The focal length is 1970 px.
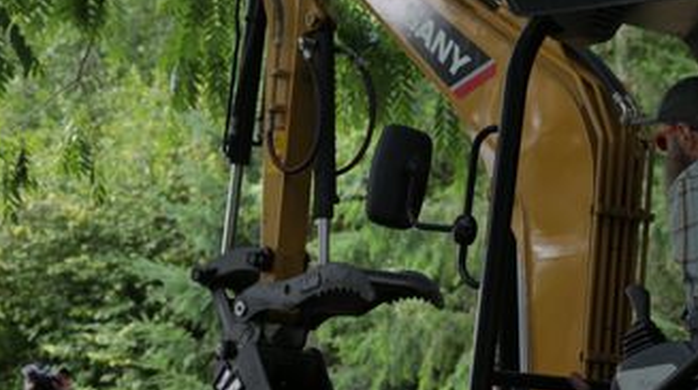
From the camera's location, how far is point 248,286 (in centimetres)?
713

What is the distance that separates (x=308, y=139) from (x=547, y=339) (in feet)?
5.49

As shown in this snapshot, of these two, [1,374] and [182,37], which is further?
[1,374]

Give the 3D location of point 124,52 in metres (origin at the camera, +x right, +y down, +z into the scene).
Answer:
(-1.11, -0.71, 9.68)

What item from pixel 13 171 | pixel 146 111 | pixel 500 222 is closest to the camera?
pixel 500 222

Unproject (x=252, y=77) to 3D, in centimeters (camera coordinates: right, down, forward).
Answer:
(-38, -46, 771)

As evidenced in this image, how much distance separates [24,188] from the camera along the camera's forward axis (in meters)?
9.42

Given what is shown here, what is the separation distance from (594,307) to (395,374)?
12617 millimetres

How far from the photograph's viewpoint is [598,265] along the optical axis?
592cm

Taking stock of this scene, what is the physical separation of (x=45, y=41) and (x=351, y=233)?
921cm

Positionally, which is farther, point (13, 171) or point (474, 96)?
point (13, 171)

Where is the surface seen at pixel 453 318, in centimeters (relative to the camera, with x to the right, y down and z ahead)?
(93, 110, 1761)

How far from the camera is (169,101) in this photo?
1006 centimetres

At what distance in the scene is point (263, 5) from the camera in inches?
305

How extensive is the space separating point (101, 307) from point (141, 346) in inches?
48.3

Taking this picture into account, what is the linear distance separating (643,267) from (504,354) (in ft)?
1.71

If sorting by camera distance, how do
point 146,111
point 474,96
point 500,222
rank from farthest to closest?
point 146,111 → point 474,96 → point 500,222

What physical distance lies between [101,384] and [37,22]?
679 inches

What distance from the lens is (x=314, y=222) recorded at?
731 centimetres

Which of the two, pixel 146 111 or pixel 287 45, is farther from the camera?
pixel 146 111

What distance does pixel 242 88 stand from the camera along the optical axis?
303 inches

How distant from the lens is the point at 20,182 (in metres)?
9.28

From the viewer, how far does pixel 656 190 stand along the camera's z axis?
1533cm
